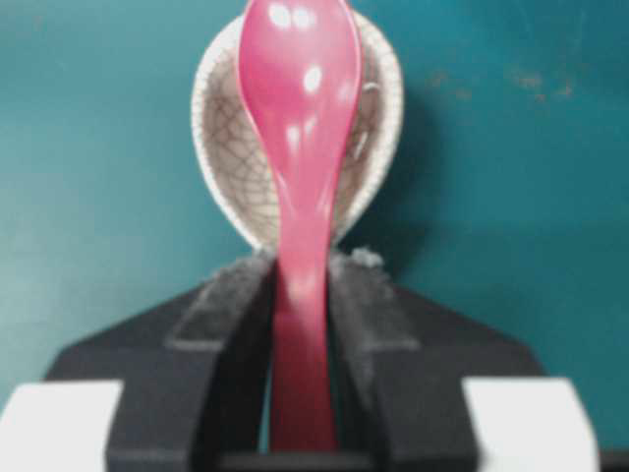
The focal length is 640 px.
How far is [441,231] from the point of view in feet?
0.64

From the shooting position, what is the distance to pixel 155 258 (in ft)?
0.64

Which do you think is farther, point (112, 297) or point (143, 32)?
point (143, 32)

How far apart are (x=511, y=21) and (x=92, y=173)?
0.509ft

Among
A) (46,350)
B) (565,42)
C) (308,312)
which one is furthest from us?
(565,42)

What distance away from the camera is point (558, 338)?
18.0 cm

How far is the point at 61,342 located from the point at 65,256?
2.8 centimetres

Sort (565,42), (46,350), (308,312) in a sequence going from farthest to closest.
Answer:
(565,42) > (46,350) > (308,312)

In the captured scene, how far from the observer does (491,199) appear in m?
0.20

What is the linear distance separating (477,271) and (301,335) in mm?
63

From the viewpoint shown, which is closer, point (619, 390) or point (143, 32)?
point (619, 390)

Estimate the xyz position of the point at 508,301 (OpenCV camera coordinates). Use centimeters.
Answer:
(5.7, 1.6, 18.5)

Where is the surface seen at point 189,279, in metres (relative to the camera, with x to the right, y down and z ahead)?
(-0.037, 0.010, 0.192)

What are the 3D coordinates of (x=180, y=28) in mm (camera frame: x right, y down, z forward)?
(-48, -80, 235)

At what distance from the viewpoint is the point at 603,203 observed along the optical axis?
0.20m

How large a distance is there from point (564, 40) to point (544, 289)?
0.310 feet

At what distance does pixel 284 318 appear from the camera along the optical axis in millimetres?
158

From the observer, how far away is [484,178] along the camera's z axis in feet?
0.66

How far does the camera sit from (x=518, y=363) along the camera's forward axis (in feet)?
0.27

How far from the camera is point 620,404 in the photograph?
171mm

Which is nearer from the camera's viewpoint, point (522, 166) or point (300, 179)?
point (300, 179)

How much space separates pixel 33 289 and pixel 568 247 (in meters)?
0.16
